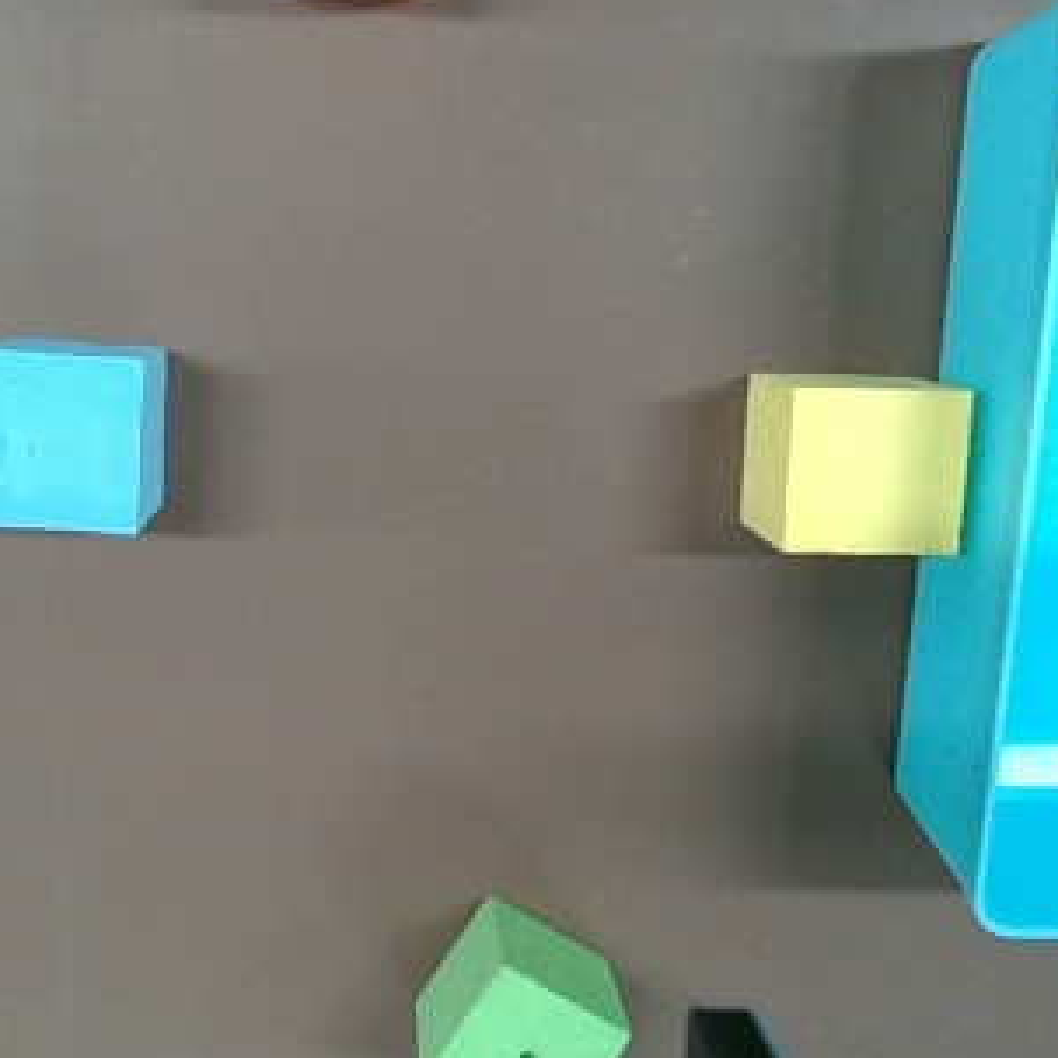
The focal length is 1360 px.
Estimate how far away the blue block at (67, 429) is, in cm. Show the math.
Real span: about 6.5 cm
Edge pixels: (65, 528), (70, 343)
Span in the image = sqrt((70 - 65)^2 + (528 - 343)^2) = 185 px
Distance = focal length * real span / span in the image = 1360 * 6.5 / 185 = 47.8 cm
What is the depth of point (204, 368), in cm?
53.0
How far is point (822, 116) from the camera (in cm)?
51.2
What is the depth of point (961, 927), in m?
0.58
